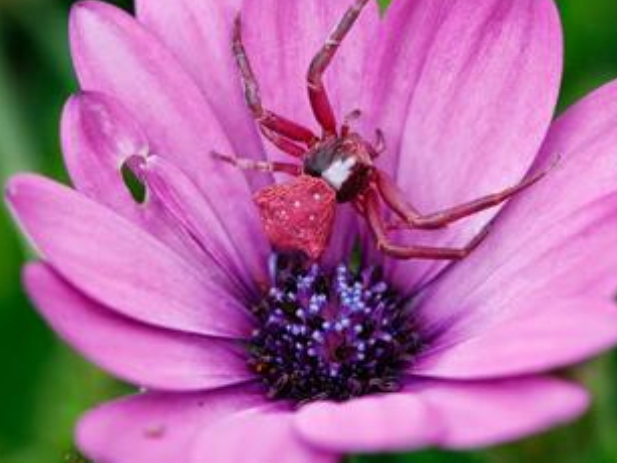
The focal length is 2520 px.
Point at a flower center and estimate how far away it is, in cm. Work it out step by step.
Pixel: (330, 333)
Edge pixels: (256, 329), (419, 341)
Apparent span = √((419 - 256)² + (341 - 329)²) = 163 px
True span ≈ 1.1 cm
Depth = focal length × true span / apparent span = 2520 × 1.1 / 163 = 17.0 cm
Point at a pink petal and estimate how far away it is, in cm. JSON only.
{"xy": [481, 101], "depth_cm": 17.0}
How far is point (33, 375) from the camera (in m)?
0.220
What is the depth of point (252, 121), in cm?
17.7
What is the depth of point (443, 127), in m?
0.173
